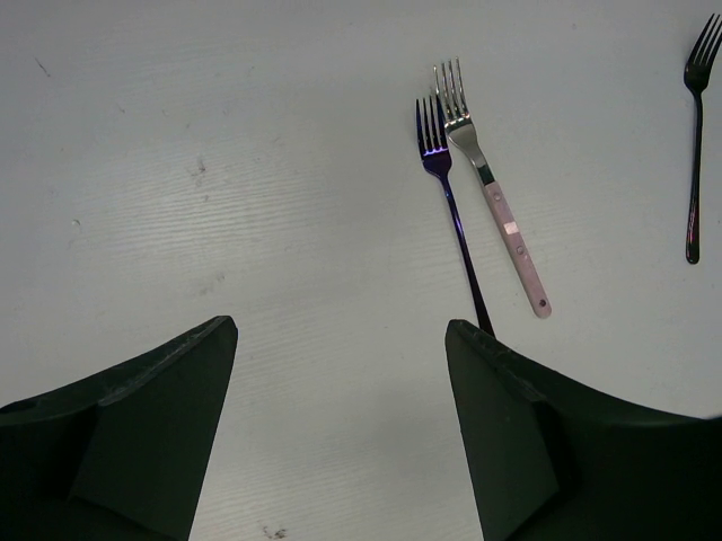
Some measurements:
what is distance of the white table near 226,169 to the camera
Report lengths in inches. ~12.8 inches
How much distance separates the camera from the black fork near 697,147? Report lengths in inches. ~14.9 inches
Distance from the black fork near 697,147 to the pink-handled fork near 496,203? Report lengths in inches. ~7.7 inches
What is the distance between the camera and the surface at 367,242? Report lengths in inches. ~13.3 inches
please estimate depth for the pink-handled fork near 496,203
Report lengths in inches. ~13.6 inches
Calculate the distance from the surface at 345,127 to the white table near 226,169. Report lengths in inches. ~3.8 inches
